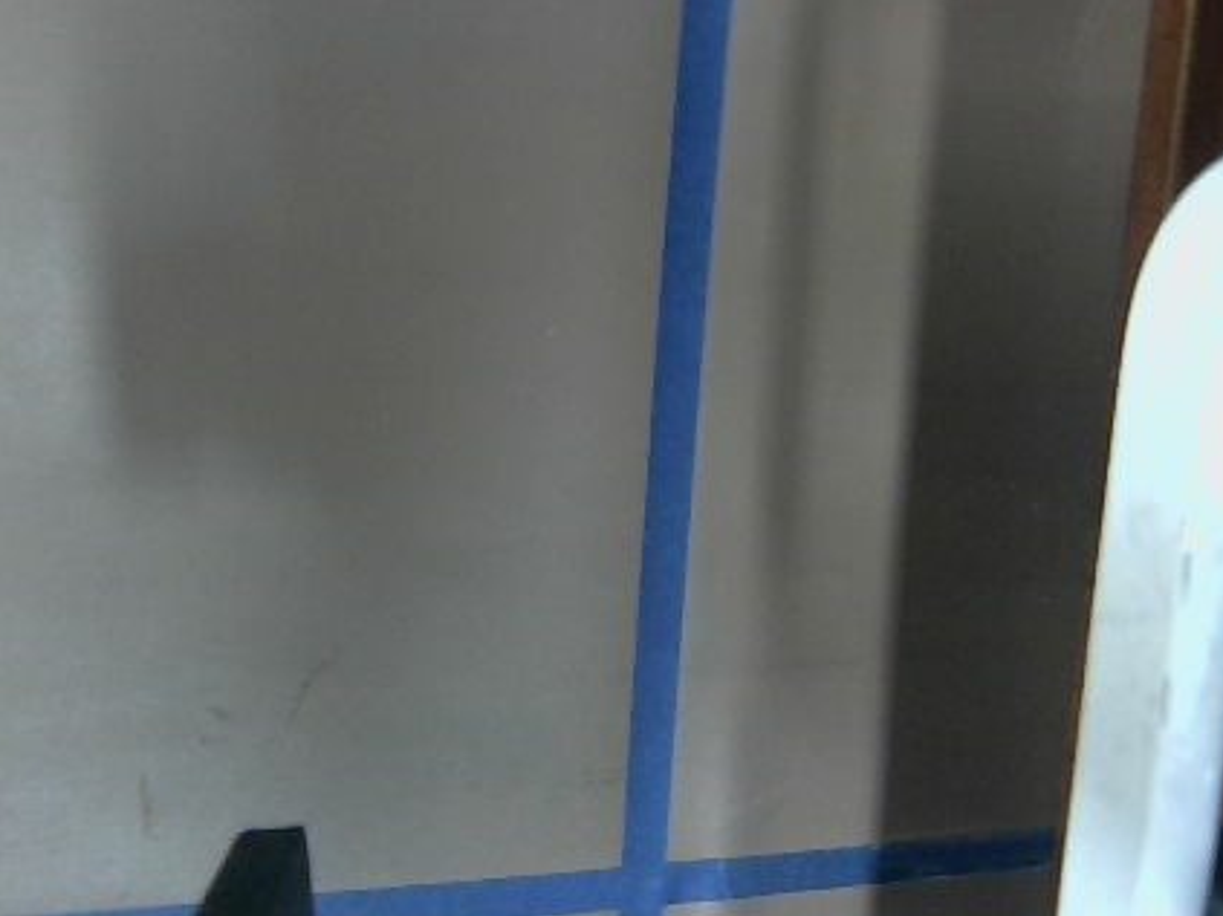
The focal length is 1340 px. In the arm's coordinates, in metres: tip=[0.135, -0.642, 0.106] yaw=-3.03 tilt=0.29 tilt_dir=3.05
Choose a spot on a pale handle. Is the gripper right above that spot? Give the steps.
Pale handle: at (1178, 538)
Where the gripper would land: (512, 568)
Offset right in the image ≈ 0.037 m
Offset up in the image ≈ 0.044 m
Image right, in the arm's axes = (cos(yaw), sin(yaw)) = (cos(-3.03), sin(-3.03)) = (-0.994, -0.111)
Image up, in the arm's axes = (-sin(yaw), cos(yaw)) = (0.111, -0.994)
Move = offset right × image right + offset up × image up = 0.037 × (-0.994, -0.111) + 0.044 × (0.111, -0.994) = (-0.032, -0.048) m
New position = tip + move = (0.135, -0.642) + (-0.032, -0.048) = (0.103, -0.690) m
Length of the move = √((-0.032)² + (-0.048)²) = 0.058 m
Lined up (within 0.02 m)? 0.058 ≥ 0.02, so no
